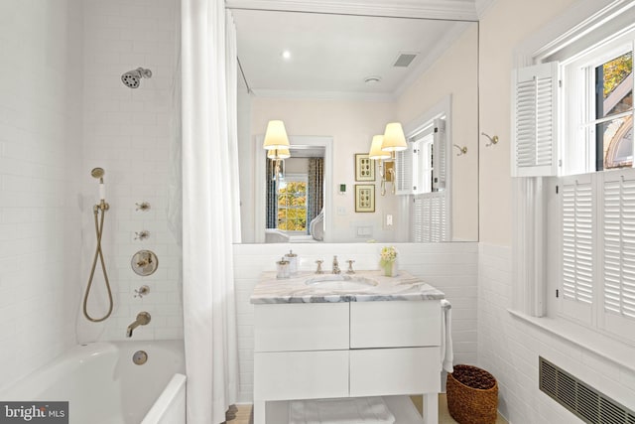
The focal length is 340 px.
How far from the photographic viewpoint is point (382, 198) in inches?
94.1

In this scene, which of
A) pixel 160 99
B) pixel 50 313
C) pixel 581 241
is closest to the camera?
pixel 581 241

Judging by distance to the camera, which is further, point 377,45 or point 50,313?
point 377,45

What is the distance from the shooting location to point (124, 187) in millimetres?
2281

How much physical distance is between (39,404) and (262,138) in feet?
6.13

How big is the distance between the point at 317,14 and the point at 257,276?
180 cm

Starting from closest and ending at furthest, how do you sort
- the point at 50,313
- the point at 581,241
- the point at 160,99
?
the point at 581,241
the point at 50,313
the point at 160,99

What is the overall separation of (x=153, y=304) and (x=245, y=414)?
3.07 ft

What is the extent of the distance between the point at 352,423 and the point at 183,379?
37.4 inches

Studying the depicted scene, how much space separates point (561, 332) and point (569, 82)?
4.01 feet

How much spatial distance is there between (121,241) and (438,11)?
2650 millimetres

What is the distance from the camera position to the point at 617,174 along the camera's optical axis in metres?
1.41

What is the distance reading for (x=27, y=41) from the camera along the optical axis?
175 centimetres

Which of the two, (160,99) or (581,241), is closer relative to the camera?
(581,241)

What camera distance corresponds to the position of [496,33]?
7.02 ft

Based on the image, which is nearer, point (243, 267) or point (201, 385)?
point (201, 385)

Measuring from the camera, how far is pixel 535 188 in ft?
5.98

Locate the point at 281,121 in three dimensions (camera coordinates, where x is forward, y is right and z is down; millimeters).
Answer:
(2322, -247, -616)

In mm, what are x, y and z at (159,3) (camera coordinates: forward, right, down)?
(2297, -1068, -1405)

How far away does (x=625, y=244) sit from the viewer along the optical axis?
138cm

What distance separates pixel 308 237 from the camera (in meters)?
2.33

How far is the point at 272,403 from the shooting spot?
2.17 m

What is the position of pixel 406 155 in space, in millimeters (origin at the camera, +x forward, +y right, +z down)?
(2414, 630, -401)
